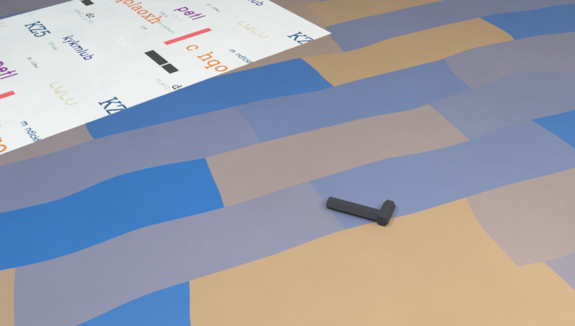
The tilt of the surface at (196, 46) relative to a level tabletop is 0°.
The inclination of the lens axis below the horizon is 38°.
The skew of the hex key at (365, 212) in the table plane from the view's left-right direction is 24°.
